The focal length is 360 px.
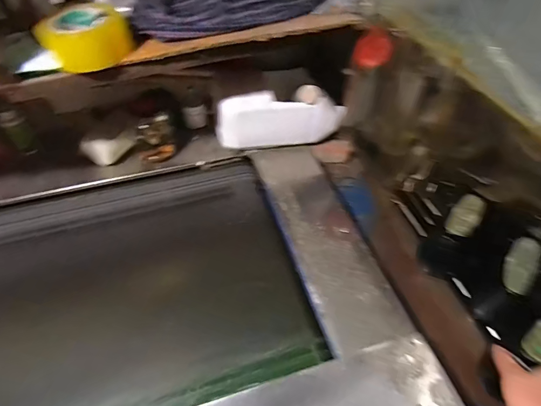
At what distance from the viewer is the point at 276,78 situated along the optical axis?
879 mm

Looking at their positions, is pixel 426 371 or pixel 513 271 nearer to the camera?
pixel 426 371

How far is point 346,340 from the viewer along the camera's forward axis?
0.533 meters

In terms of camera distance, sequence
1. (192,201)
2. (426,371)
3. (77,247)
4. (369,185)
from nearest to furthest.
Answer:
(426,371) → (77,247) → (192,201) → (369,185)

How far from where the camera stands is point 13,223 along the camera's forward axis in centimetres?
71.0

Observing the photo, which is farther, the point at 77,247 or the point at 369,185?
the point at 369,185

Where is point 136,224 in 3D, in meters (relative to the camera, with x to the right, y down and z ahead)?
(-0.259, 0.042, 0.711)

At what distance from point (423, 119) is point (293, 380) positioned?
1.510 ft

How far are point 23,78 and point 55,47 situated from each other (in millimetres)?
73

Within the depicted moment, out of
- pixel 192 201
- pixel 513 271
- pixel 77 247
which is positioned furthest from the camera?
pixel 192 201

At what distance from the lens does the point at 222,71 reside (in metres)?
0.831

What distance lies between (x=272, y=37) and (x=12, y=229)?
595 millimetres

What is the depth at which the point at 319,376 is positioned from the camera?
482 mm

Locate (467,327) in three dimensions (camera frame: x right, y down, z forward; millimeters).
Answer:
(341, 214, 611)

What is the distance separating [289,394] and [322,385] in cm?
4.5

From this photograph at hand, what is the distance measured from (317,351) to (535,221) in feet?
1.479

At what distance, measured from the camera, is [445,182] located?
783 millimetres

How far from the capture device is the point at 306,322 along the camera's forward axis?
1.861 ft

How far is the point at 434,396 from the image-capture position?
47.8cm

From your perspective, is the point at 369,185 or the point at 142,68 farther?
the point at 369,185

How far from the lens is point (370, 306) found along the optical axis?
0.567 m

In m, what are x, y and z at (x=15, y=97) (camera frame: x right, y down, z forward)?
(-0.395, -0.163, 0.580)

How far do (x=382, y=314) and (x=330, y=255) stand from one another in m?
0.130
